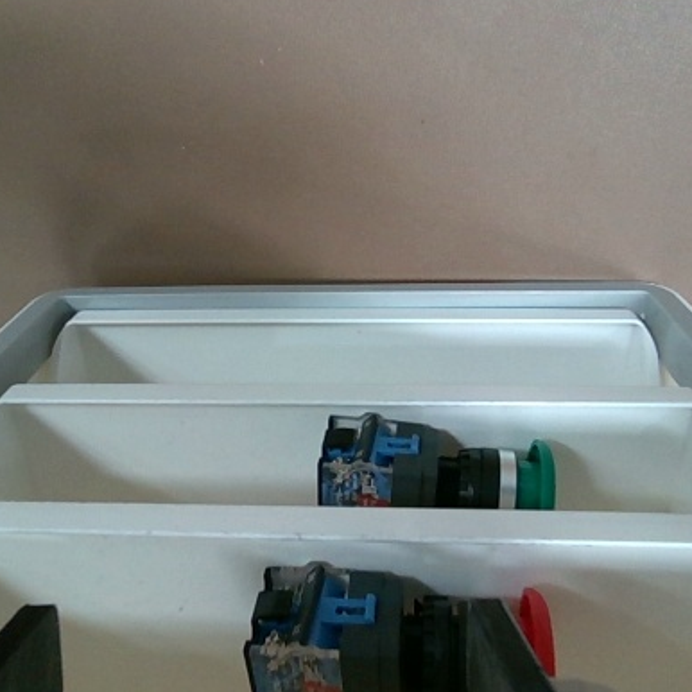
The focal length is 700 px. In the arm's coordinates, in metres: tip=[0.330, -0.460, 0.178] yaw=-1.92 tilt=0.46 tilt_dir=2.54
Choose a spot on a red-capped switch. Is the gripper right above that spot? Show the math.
Red-capped switch: pixel (352, 651)
Spot straight below the gripper: (268, 620)
Error right in the image ≈ 0.019 m
Error up in the image ≈ -0.015 m
Image right, in the arm's axes = (cos(yaw), sin(yaw)) = (cos(-1.92), sin(-1.92)) = (-0.342, -0.940)
Image up, in the arm's axes = (-sin(yaw), cos(yaw)) = (0.940, -0.342)
Move = error right × image right + error up × image up = 0.019 × (-0.342, -0.940) + (-0.015) × (0.940, -0.342) = (-0.021, -0.013) m
New position = tip + move = (0.330, -0.460) + (-0.021, -0.013) = (0.309, -0.473) m
Length of the move = √((-0.021)² + (-0.013)²) = 0.025 m
Lined up (within 0.02 m)? 0.025 ≥ 0.02, so no
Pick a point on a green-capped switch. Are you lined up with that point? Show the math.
Green-capped switch: pixel (432, 467)
Spot straight below the gripper: (268, 620)
Error right in the image ≈ 0.041 m
Error up in the image ≈ -0.011 m, ignoring height (the point only appears above the landing spot because of the viewpoint)
Image right, in the arm's axes = (cos(yaw), sin(yaw)) = (cos(-1.92), sin(-1.92)) = (-0.342, -0.940)
Image up, in the arm's axes = (-sin(yaw), cos(yaw)) = (0.940, -0.342)
Move = error right × image right + error up × image up = 0.041 × (-0.342, -0.940) + (-0.011) × (0.940, -0.342) = (-0.024, -0.035) m
New position = tip + move = (0.330, -0.460) + (-0.024, -0.035) = (0.306, -0.495) m
Length of the move = √((-0.024)² + (-0.035)²) = 0.042 m
Lined up (within 0.02 m)? 0.042 ≥ 0.02, so no
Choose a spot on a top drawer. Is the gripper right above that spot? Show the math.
Top drawer: pixel (92, 583)
Spot straight below the gripper: (268, 620)
Error right in the image ≈ -0.057 m
Error up in the image ≈ -0.021 m, ignoring height (the point only appears above the landing spot because of the viewpoint)
Image right, in the arm's axes = (cos(yaw), sin(yaw)) = (cos(-1.92), sin(-1.92)) = (-0.342, -0.940)
Image up, in the arm's axes = (-sin(yaw), cos(yaw)) = (0.940, -0.342)
Move = error right × image right + error up × image up = -0.057 × (-0.342, -0.940) + (-0.021) × (0.940, -0.342) = (0.000, 0.061) m
New position = tip + move = (0.330, -0.460) + (0.000, 0.061) = (0.330, -0.399) m
Length of the move = √(0.000² + 0.061²) = 0.061 m
Lined up (within 0.02 m)? 0.061 ≥ 0.02, so no
